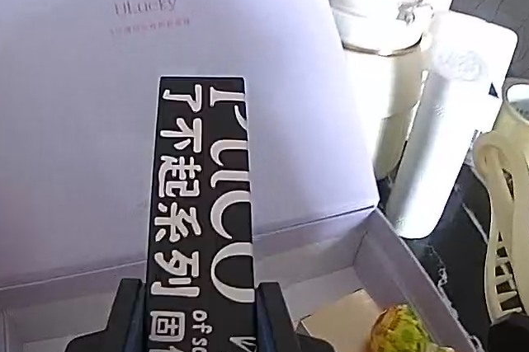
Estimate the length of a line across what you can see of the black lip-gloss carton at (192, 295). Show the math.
Real size ≈ 2.5 cm
Opposite edges: (144, 295), (254, 295)
Size in pixels = 254 − 144 = 110 px
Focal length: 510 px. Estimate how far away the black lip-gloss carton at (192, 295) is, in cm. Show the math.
Depth = focal length × real size / size in pixels = 510 × 2.5 / 110 = 11.6 cm
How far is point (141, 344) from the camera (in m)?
0.104
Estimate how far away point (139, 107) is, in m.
0.261
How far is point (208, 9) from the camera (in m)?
0.276
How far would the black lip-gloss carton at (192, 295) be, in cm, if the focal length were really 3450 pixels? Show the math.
Depth = focal length × real size / size in pixels = 3450 × 2.5 / 110 = 78.4 cm
